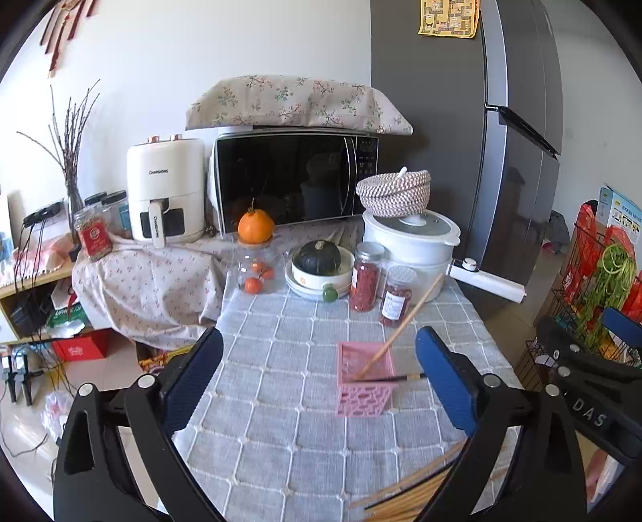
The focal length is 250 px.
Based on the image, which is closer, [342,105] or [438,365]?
[438,365]

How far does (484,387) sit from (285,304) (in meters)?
0.515

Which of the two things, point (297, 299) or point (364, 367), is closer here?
point (364, 367)

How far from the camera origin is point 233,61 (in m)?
0.627

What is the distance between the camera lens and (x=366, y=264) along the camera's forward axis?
489mm

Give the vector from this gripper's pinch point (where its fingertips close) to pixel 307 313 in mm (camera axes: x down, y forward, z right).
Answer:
(77, 402, -28)

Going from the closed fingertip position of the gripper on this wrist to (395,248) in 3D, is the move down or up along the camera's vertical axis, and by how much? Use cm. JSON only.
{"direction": "up", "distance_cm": 6.4}

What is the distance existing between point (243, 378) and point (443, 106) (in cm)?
87.2

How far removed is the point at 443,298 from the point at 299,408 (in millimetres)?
441

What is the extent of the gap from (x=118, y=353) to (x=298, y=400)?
33.82 inches

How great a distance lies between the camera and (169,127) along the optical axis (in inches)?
25.93

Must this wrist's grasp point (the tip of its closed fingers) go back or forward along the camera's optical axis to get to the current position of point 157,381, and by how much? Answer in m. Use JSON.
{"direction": "back", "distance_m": 0.066}

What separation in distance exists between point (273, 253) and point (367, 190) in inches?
11.59

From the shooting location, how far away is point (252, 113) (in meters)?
0.462

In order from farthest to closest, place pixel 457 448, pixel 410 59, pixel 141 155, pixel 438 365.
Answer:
pixel 410 59 > pixel 141 155 > pixel 457 448 > pixel 438 365

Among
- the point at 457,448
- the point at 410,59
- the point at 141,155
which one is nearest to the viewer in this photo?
the point at 457,448

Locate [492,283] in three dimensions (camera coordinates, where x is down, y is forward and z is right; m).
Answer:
(0.048, 0.464, 0.390)

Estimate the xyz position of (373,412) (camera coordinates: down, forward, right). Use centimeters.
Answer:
(22.2, 31.4, 7.9)

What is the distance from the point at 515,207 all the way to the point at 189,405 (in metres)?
0.869

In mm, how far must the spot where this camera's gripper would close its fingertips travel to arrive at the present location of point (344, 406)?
245

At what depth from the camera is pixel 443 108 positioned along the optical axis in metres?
0.584

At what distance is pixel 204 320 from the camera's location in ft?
2.204

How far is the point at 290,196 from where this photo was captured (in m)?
0.633

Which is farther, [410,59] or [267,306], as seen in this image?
[410,59]

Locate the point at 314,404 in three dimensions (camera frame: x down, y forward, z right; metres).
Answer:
(0.223, 0.344, -0.010)

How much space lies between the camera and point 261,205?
610 millimetres

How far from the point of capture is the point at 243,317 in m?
0.510
